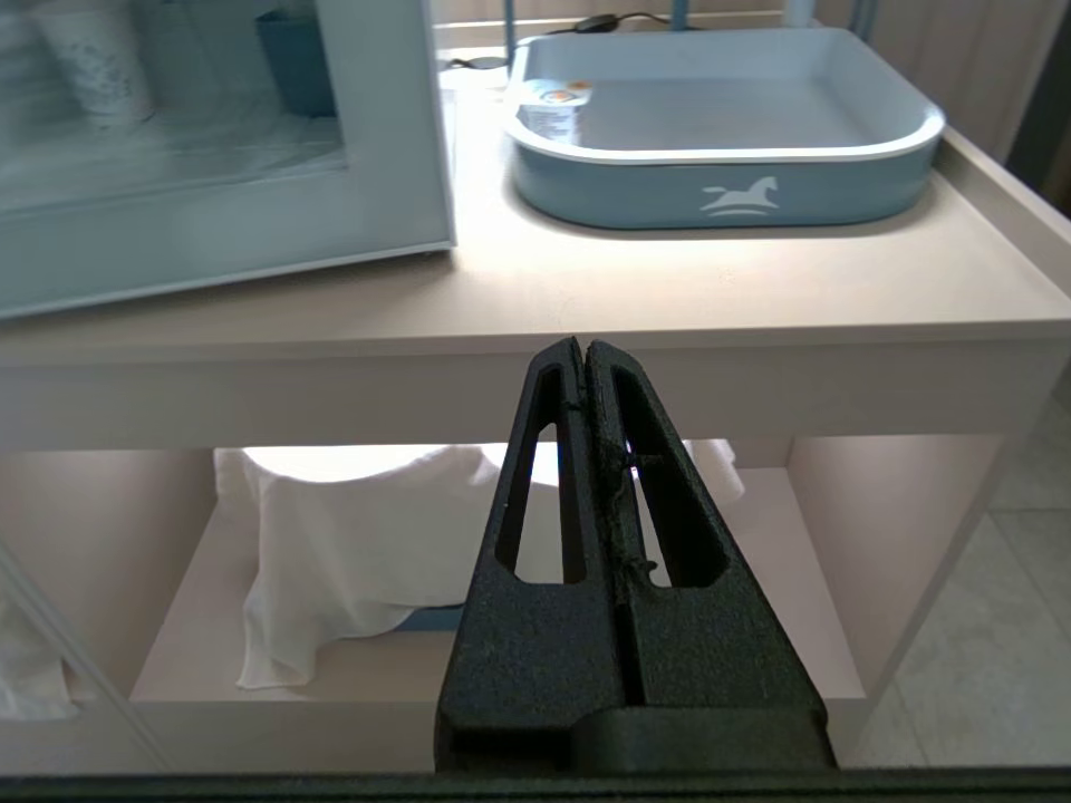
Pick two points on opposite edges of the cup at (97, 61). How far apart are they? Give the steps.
Actual size ≈ 6.0 cm
Endpoints: (62, 70), (138, 52)
Size in the image = √((138 − 62)² + (70 − 52)²) = 78 px
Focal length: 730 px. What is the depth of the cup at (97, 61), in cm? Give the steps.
Distance from the camera = focal length × actual size ÷ size in the image = 730 × 6.0 ÷ 78 = 56.2 cm
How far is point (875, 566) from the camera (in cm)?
75.1
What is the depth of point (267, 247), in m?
0.504
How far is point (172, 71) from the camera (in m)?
0.643
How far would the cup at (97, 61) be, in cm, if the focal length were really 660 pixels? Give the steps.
Distance from the camera = focal length × actual size ÷ size in the image = 660 × 6.0 ÷ 78 = 50.8 cm
